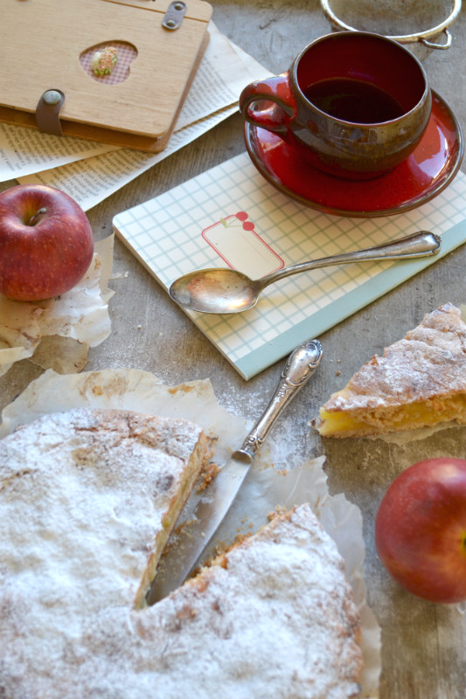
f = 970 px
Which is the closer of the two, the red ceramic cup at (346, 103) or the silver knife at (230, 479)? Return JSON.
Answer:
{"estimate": "silver knife"}
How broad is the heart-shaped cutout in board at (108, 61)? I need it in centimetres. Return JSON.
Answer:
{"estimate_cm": 4.0}
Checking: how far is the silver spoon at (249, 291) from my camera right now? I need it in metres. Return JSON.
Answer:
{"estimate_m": 0.610}
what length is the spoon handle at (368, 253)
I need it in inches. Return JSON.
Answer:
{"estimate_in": 4.8}
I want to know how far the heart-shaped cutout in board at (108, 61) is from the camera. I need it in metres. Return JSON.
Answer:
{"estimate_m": 0.680}
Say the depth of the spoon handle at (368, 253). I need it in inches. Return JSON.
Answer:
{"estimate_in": 24.7}
